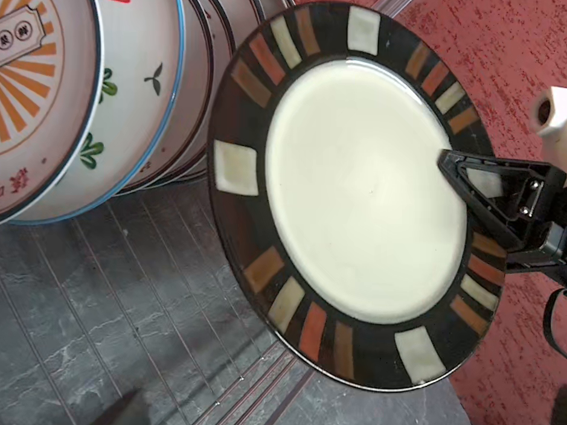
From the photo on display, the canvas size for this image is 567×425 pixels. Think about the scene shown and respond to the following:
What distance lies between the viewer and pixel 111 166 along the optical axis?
10.55 inches

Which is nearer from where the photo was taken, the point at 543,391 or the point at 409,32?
the point at 409,32

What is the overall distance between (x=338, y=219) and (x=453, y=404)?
1.739 ft

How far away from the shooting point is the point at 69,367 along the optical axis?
31.9 cm

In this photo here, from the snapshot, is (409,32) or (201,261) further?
(201,261)

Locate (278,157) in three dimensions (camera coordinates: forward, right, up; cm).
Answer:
(22.5, -0.1, 2.9)

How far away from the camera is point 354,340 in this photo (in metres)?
0.217

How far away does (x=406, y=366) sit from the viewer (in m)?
0.222

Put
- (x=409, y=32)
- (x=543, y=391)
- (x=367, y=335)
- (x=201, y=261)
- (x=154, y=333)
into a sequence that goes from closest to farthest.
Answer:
(x=367, y=335), (x=409, y=32), (x=154, y=333), (x=201, y=261), (x=543, y=391)

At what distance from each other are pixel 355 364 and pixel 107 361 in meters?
0.210

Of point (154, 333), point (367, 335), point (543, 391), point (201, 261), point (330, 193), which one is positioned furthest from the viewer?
point (543, 391)

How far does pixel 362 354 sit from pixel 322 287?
0.038m

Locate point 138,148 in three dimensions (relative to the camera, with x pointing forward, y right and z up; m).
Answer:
(0.266, -0.086, 0.038)

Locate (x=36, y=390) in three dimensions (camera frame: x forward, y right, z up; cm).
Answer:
(30.2, -15.4, -10.5)

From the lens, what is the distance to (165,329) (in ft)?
1.243

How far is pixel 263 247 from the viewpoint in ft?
0.665

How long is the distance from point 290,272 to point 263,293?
23mm

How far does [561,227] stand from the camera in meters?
0.240

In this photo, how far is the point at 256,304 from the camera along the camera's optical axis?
189 mm

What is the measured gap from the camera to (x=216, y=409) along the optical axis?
0.373 metres

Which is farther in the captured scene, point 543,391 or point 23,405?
point 543,391

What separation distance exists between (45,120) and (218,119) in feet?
0.396

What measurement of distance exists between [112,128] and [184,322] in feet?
0.619
